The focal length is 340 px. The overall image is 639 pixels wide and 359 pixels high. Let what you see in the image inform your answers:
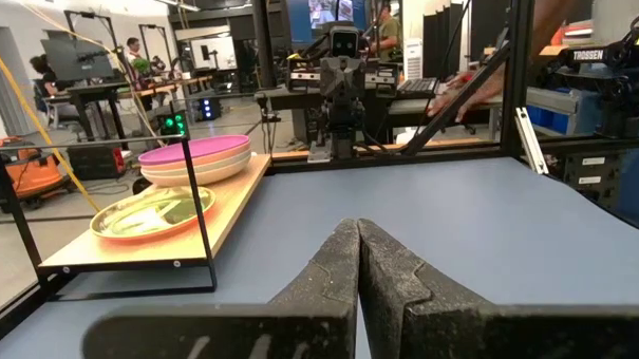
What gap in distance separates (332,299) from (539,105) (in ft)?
10.035

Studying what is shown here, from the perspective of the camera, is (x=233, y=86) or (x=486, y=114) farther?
(x=233, y=86)

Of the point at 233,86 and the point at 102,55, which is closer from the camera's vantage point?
the point at 102,55

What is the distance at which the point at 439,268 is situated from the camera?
38.5 centimetres

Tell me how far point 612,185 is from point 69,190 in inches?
158.32

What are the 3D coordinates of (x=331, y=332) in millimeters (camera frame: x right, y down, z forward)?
(1, 16, 35)

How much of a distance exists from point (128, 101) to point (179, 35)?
102.3cm

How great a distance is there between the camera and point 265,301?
0.367 meters

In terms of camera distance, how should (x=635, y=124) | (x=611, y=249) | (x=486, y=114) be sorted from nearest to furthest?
(x=611, y=249)
(x=635, y=124)
(x=486, y=114)

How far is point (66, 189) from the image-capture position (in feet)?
10.935

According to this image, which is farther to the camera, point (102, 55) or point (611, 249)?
point (102, 55)

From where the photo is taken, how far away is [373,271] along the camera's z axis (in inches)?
3.12

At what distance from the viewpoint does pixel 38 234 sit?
2448 millimetres

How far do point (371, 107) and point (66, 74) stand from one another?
357.7 centimetres

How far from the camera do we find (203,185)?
59.4 cm

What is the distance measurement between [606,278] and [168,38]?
4757 mm

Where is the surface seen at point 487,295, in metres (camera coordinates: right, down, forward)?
(0.168, 0.116, 0.336)

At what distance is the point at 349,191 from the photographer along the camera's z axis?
0.632m

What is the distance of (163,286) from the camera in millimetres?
409

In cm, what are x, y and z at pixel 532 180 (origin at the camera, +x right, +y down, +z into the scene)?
(37.8, 0.1, 59.2)

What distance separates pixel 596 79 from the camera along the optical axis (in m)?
0.698

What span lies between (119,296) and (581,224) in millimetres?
586

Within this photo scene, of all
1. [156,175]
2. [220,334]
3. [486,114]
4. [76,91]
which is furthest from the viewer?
[76,91]
